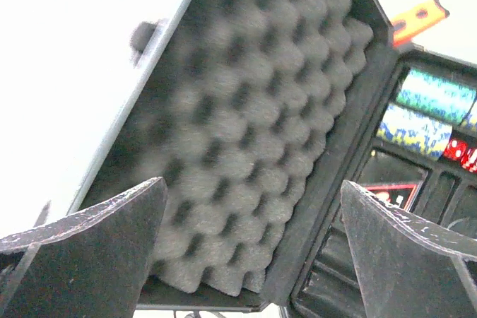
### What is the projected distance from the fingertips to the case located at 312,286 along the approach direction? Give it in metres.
0.016 m

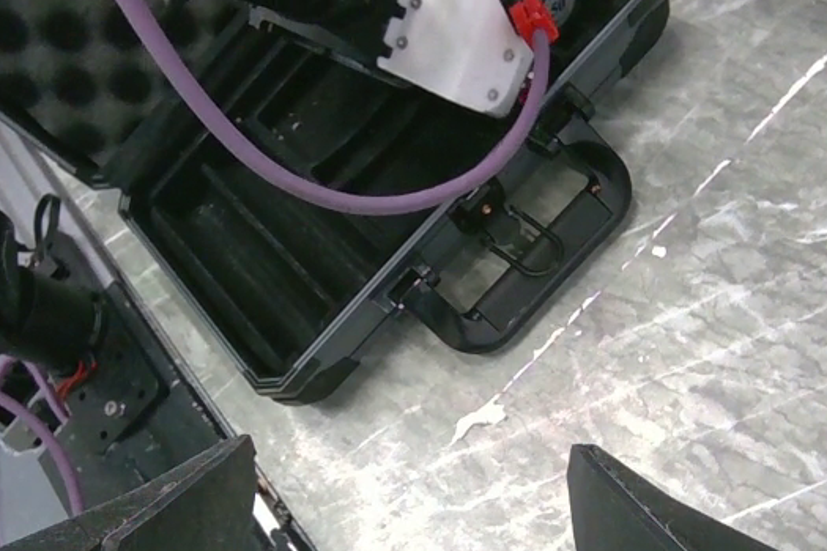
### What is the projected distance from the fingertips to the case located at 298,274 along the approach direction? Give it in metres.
0.243 m

